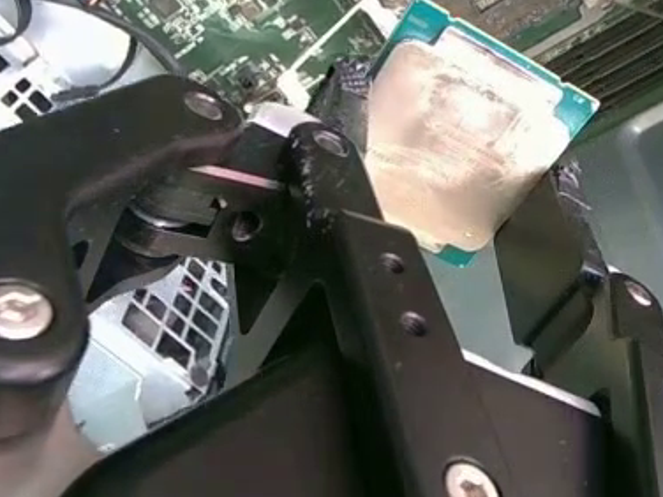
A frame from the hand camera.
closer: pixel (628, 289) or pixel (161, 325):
pixel (628, 289)
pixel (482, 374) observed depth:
87 mm
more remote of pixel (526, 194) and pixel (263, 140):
pixel (526, 194)
